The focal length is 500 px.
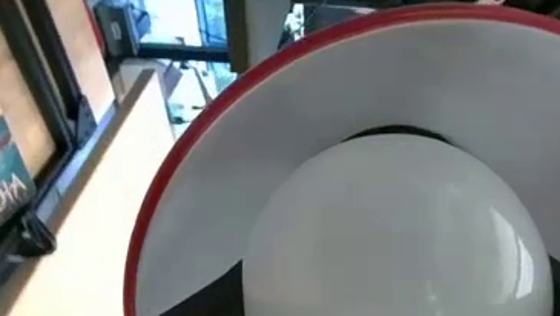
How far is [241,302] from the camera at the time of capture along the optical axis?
83 millimetres

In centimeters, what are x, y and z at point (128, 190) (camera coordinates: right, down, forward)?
(-27.9, 6.4, 97.6)

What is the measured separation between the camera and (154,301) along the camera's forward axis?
0.119 m

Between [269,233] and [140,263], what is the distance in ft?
0.147

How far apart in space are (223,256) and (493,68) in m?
0.075

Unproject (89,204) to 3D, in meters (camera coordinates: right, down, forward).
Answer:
(-0.300, 0.077, 0.842)

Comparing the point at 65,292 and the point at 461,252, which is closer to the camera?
the point at 461,252

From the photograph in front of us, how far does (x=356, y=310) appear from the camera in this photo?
7.5 cm

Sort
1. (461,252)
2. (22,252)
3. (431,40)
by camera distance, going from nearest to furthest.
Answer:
1. (461,252)
2. (431,40)
3. (22,252)

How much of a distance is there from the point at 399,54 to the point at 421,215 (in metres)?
0.039

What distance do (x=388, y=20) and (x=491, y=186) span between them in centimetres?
4.0

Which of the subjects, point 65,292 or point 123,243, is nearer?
point 65,292

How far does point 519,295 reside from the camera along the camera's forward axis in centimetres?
7.3

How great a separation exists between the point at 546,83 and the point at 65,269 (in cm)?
78.9

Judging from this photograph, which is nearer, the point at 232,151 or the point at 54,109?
the point at 232,151

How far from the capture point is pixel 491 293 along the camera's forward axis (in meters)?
0.073

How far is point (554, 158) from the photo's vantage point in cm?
10.7

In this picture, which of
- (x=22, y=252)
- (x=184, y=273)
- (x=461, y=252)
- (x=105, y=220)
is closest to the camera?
(x=461, y=252)

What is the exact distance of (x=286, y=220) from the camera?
8.3 cm

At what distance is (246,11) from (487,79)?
2.864 feet

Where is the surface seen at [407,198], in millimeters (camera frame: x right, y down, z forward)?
(20, 6, 77)

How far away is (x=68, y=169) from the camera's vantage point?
2.528ft

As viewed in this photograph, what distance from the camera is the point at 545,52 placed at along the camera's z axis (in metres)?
0.094
